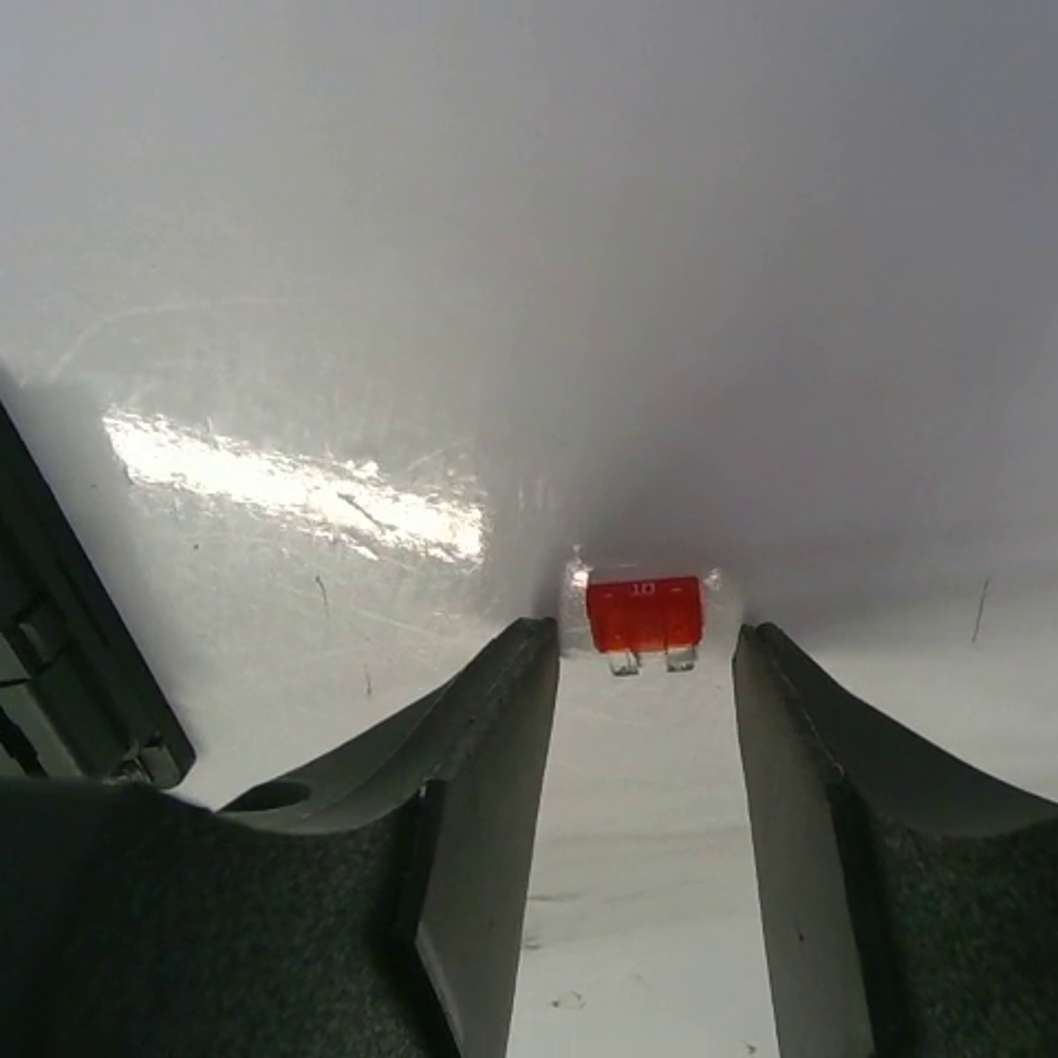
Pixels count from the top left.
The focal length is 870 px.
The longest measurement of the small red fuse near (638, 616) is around 0.7 inches.
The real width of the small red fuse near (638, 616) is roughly 0.5 inches.
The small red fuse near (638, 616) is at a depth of 5.8 inches.
